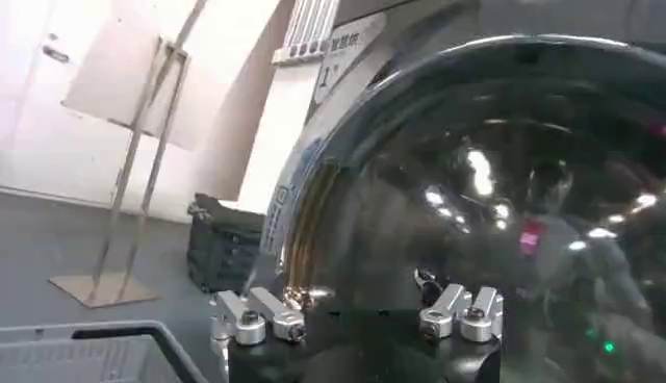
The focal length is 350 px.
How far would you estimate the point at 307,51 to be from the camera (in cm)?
201.8

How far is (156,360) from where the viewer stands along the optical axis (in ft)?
2.205

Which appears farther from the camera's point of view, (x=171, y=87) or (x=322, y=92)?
(x=171, y=87)

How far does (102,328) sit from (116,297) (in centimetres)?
69.4

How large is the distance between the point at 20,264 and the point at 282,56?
1703 mm

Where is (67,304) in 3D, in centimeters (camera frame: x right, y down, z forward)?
(-89.2, 35.0, 112.6)

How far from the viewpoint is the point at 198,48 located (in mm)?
1438

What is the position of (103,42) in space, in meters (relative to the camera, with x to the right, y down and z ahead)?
(-0.820, -0.548, 1.197)

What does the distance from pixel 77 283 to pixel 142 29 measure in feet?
3.233

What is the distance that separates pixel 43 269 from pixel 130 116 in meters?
0.696

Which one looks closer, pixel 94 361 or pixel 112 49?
pixel 94 361

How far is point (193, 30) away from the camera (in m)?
1.404

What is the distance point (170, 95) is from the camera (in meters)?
1.414

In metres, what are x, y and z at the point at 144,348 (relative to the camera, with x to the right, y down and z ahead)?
(-0.407, 0.315, 0.720)

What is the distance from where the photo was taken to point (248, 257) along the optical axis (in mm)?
1508

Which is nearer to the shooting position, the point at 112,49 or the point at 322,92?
the point at 322,92

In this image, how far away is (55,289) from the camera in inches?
47.14

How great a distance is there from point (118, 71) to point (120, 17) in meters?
0.185

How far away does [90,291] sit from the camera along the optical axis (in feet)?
4.116

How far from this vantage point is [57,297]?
1.157m

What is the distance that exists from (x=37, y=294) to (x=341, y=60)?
130.0 centimetres
